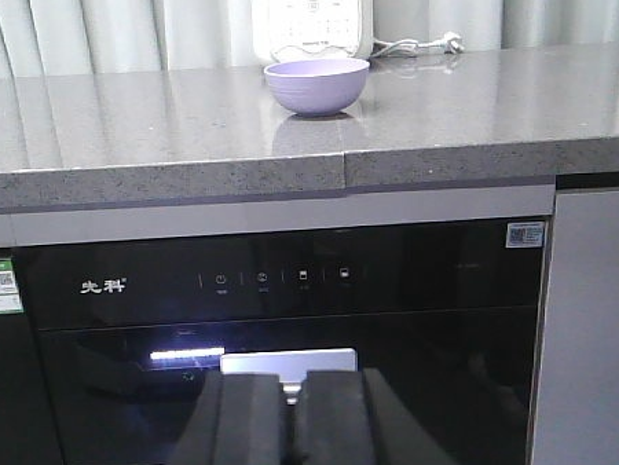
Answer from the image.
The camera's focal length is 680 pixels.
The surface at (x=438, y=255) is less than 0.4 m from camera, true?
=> Nope
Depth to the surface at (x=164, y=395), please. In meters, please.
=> About 0.843 m
